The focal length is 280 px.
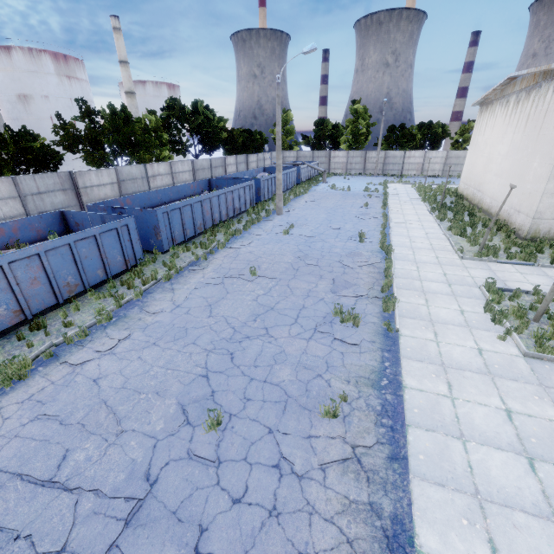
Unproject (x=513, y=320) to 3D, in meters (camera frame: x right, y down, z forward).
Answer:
(7.34, 1.36, 8.59)

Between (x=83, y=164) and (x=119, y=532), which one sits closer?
(x=119, y=532)

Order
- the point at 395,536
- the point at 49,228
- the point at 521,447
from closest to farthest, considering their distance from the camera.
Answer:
1. the point at 395,536
2. the point at 521,447
3. the point at 49,228

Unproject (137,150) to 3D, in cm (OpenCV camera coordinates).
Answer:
(-1034, -938, 2048)

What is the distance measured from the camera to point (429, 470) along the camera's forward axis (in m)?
4.72

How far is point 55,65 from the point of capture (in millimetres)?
40344

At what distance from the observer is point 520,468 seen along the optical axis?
4.73 metres

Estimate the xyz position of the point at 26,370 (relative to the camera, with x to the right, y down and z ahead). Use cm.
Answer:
(-625, 232, 691)

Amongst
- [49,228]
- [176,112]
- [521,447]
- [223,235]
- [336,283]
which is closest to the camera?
[521,447]

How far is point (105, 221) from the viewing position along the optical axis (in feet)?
40.9

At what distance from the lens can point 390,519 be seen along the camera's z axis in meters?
4.11

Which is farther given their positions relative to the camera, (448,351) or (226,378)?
(448,351)

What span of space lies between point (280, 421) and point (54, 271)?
28.9 feet

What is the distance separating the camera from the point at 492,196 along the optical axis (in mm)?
19953

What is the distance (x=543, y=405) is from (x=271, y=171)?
34.0m

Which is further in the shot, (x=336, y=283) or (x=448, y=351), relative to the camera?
(x=336, y=283)

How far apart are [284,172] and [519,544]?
3007 cm

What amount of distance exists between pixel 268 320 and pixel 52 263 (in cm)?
732

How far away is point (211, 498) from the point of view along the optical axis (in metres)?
4.39

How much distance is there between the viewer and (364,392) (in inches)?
244

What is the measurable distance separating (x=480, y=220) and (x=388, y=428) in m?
19.1

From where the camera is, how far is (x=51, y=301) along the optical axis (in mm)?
9188

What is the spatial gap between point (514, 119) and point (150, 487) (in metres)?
26.3
